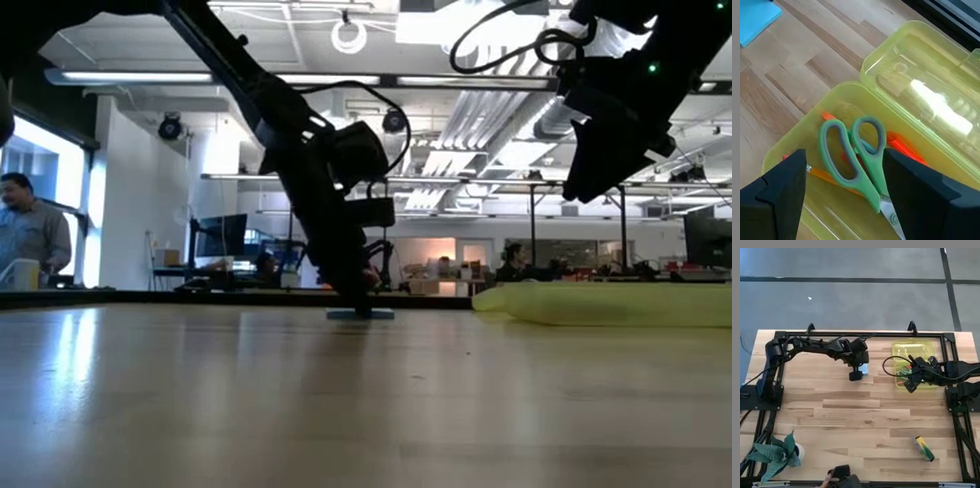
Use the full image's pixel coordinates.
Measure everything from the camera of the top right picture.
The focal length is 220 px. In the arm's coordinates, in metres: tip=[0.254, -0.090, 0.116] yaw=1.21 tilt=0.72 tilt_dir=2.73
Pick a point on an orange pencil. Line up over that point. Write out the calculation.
Orange pencil: at (823, 175)
Where the gripper would land: (834, 177)
Offset right in the picture ≈ -0.010 m
Offset up in the picture ≈ 0.005 m
Picture right, in the arm's axes = (cos(yaw), sin(yaw)) = (cos(1.21), sin(1.21)) = (0.353, 0.936)
Picture up, in the arm's axes = (-sin(yaw), cos(yaw)) = (-0.936, 0.353)
Move = offset right · picture right + offset up · picture up = -0.010 · (0.353, 0.936) + 0.005 · (-0.936, 0.353) = (-0.008, -0.008) m
Target = tip + move = (0.254, -0.090) + (-0.008, -0.008) = (0.246, -0.098) m
Distance to move = √((-0.008)² + (-0.008)²) = 0.011 m
Lined up to begin with (within 0.02 m)? 0.011 < 0.02, so yes
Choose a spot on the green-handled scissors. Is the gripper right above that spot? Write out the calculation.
Green-handled scissors: at (853, 157)
Where the gripper would land: (834, 177)
Offset right in the picture ≈ 0.018 m
Offset up in the picture ≈ 0.020 m
Picture right, in the arm's axes = (cos(yaw), sin(yaw)) = (cos(1.21), sin(1.21)) = (0.353, 0.936)
Picture up, in the arm's axes = (-sin(yaw), cos(yaw)) = (-0.936, 0.353)
Move = offset right · picture right + offset up · picture up = 0.018 · (0.353, 0.936) + 0.020 · (-0.936, 0.353) = (-0.012, 0.024) m
Target = tip + move = (0.254, -0.090) + (-0.012, 0.024) = (0.242, -0.066) m
Distance to move = √((-0.012)² + 0.024²) = 0.027 m
Lined up (within 0.02 m)? 0.027 ≥ 0.02, so no
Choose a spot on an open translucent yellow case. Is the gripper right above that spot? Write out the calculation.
Open translucent yellow case: at (943, 100)
Where the gripper would land: (834, 177)
Offset right in the picture ≈ 0.143 m
Offset up in the picture ≈ 0.100 m
Picture right, in the arm's axes = (cos(yaw), sin(yaw)) = (cos(1.21), sin(1.21)) = (0.353, 0.936)
Picture up, in the arm's axes = (-sin(yaw), cos(yaw)) = (-0.936, 0.353)
Move = offset right · picture right + offset up · picture up = 0.143 · (0.353, 0.936) + 0.100 · (-0.936, 0.353) = (-0.043, 0.169) m
Target = tip + move = (0.254, -0.090) + (-0.043, 0.169) = (0.211, 0.079) m
Distance to move = √((-0.043)² + 0.169²) = 0.174 m
Lined up (within 0.02 m)? 0.174 ≥ 0.02, so no
